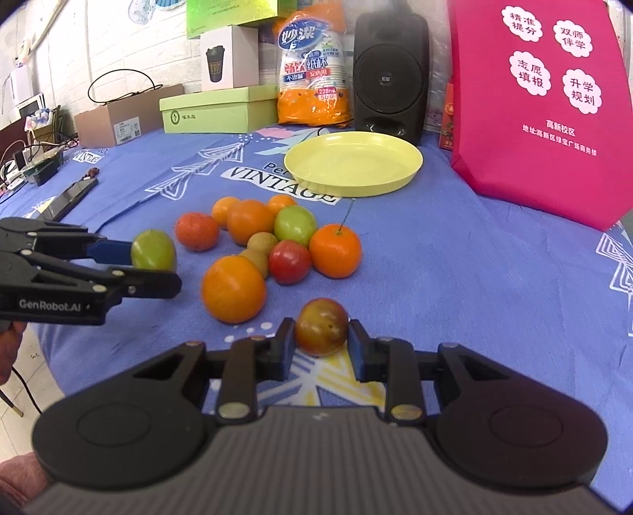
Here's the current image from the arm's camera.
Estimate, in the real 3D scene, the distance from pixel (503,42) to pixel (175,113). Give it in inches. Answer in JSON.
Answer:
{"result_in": 26.4}
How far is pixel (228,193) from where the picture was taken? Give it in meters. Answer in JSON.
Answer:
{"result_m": 0.340}
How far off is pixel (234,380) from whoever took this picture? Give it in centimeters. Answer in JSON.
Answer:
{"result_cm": 6.9}
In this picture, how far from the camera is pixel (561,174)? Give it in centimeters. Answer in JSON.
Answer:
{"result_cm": 27.1}
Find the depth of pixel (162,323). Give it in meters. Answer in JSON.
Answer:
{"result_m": 0.185}
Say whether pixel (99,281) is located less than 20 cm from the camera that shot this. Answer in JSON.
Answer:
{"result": true}
